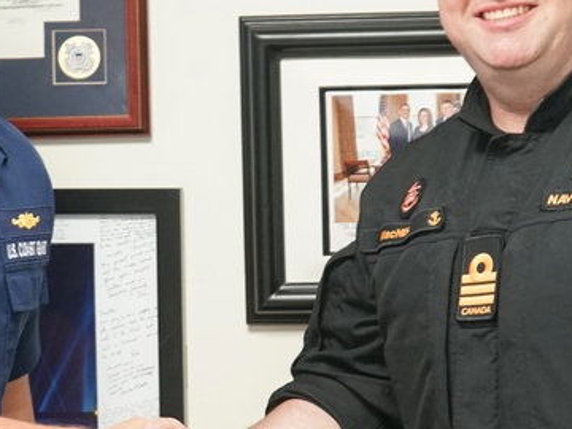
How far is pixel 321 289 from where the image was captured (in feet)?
6.97

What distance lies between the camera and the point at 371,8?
7.54 ft

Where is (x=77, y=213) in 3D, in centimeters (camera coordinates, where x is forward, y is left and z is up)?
(231, 35, 0)

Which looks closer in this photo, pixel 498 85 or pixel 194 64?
pixel 498 85

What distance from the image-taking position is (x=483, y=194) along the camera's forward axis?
74.3 inches

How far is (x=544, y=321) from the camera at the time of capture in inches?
69.5

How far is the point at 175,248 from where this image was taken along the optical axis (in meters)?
2.30

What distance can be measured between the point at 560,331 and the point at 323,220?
0.63 meters

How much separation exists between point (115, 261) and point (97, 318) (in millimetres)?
100

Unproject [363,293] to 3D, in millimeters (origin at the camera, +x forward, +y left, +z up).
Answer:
(2048, -112, -115)

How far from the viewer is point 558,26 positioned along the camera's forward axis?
1890mm

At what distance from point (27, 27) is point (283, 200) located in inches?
20.1

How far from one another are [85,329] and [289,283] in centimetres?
35

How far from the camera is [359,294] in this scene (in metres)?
2.05

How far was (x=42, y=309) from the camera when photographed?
2.31 metres

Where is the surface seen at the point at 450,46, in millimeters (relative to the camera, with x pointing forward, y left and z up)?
(2286, -264, 270)

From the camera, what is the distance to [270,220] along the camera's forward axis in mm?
2288

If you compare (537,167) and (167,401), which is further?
(167,401)

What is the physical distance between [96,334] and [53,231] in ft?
0.81

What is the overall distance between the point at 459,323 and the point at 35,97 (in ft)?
2.84

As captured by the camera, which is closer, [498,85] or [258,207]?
[498,85]
